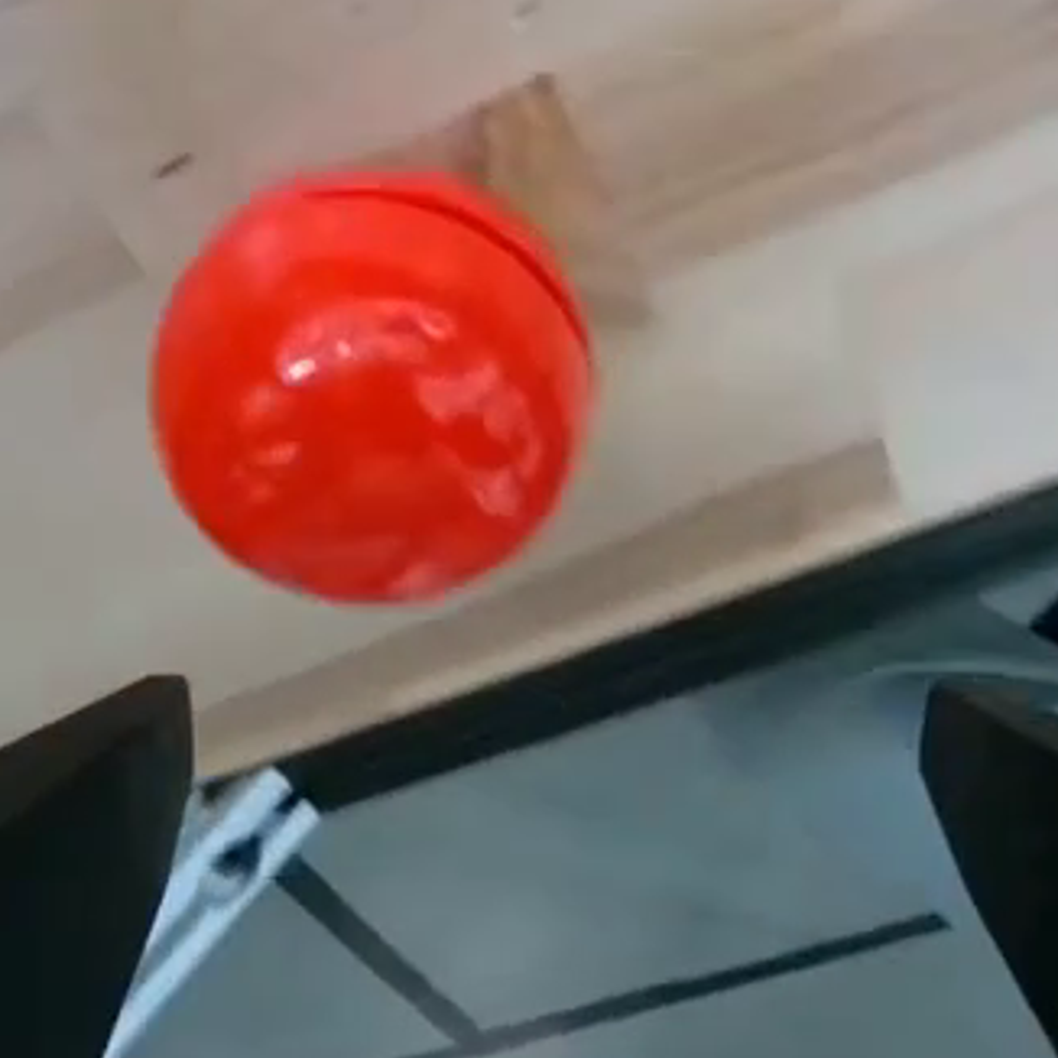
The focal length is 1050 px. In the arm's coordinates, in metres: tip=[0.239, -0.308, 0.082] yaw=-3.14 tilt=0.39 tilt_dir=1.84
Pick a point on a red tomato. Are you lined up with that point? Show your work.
Red tomato: pixel (365, 384)
Spot straight below the gripper: (522, 533)
Error right in the image ≈ -0.018 m
Error up in the image ≈ 0.021 m
Image right, in the arm's axes = (cos(yaw), sin(yaw)) = (cos(-3.14), sin(-3.14)) = (-1.000, -0.002)
Image up, in the arm's axes = (-sin(yaw), cos(yaw)) = (0.002, -1.000)
Move = error right · image right + error up · image up = -0.018 · (-1.000, -0.002) + 0.021 · (0.002, -1.000) = (0.018, -0.021) m
Goal = tip + move = (0.239, -0.308) + (0.018, -0.021) = (0.257, -0.329) m
Length of the move = √(0.018² + (-0.021)²) = 0.028 m
Lined up (within 0.02 m)? 0.028 ≥ 0.02, so no
